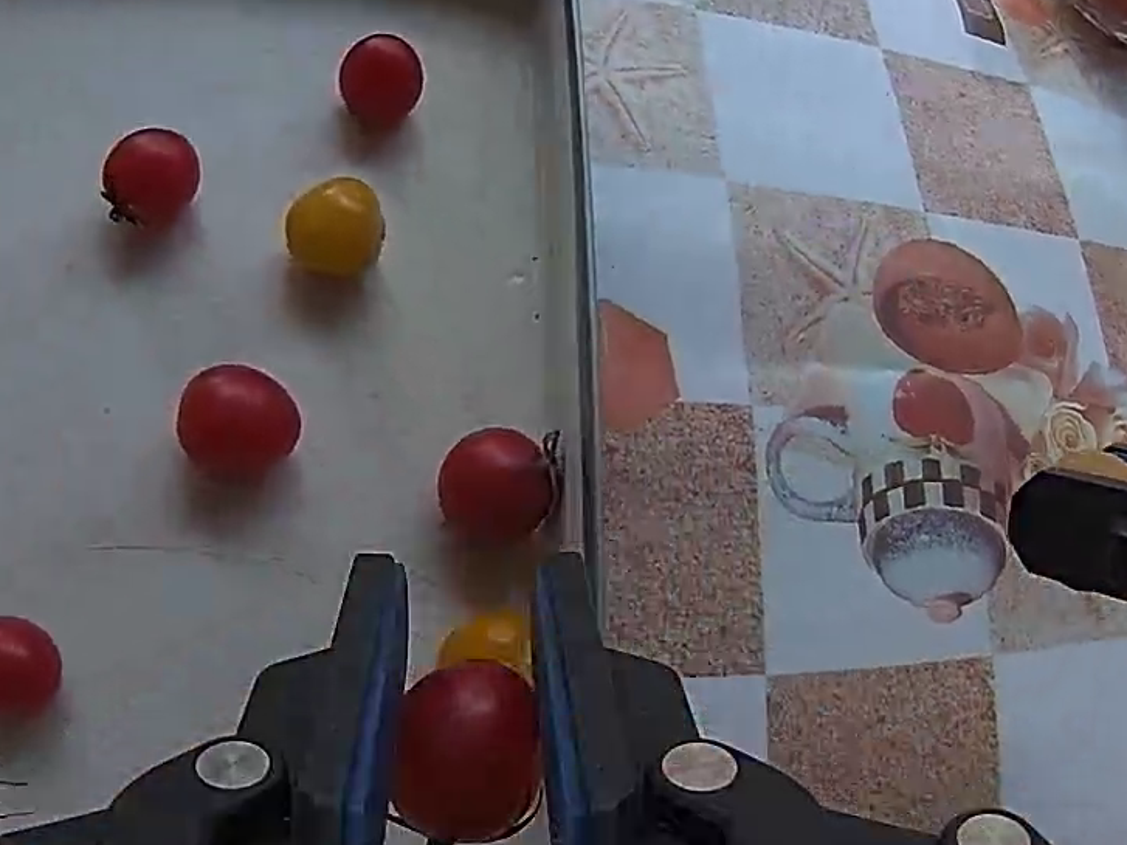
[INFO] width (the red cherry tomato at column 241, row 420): 0.024 m
